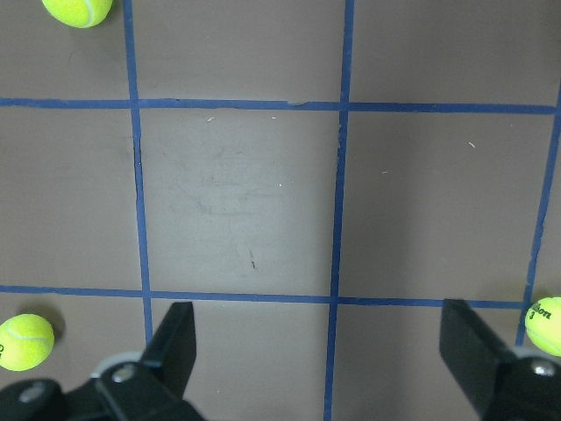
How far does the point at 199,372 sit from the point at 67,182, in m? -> They're about 0.297 m apart.
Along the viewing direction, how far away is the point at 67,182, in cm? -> Roughly 49.4 cm from the viewpoint.
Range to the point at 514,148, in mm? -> Roughly 467 mm from the viewpoint.
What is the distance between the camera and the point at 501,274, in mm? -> 504 mm.
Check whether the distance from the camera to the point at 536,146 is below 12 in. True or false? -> False.
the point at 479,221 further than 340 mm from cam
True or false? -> True.
